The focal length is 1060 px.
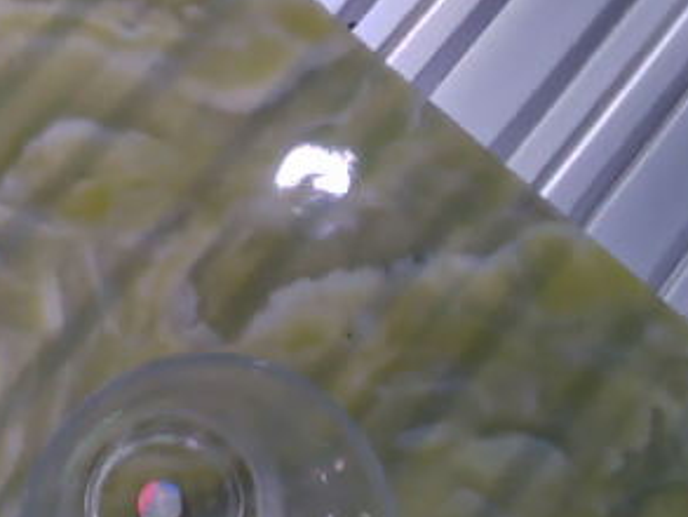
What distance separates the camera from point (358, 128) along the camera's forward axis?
1.354 ft

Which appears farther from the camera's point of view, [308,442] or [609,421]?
[609,421]

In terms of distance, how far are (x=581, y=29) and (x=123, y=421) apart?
0.241 metres

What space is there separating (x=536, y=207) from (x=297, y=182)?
0.311ft

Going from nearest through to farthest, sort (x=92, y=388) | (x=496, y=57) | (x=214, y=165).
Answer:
(x=92, y=388) → (x=214, y=165) → (x=496, y=57)

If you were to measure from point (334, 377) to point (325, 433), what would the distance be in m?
0.022

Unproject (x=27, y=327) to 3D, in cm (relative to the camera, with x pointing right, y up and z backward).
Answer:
(-11.3, -2.5, -36.8)

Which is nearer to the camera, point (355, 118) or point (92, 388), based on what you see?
point (92, 388)

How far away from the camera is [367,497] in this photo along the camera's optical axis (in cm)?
38.0

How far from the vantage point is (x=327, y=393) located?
15.43 inches

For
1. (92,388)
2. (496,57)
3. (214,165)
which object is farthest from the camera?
(496,57)

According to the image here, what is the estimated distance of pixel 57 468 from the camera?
362 mm

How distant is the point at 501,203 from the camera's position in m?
0.422

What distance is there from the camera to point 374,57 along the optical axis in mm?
419

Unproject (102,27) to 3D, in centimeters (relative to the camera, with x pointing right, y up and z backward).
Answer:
(-9.1, 8.7, -39.4)

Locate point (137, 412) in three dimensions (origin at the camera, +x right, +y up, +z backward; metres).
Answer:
(-0.073, -0.055, -0.372)

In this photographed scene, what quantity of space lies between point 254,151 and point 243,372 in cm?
8.4

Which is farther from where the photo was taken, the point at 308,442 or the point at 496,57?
the point at 496,57

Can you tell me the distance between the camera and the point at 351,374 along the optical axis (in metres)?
0.396

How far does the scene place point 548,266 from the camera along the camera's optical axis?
42.2 cm

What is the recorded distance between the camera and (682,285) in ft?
1.435

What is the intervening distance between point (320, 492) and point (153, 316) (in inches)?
3.41

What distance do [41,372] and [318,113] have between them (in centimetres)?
14.3
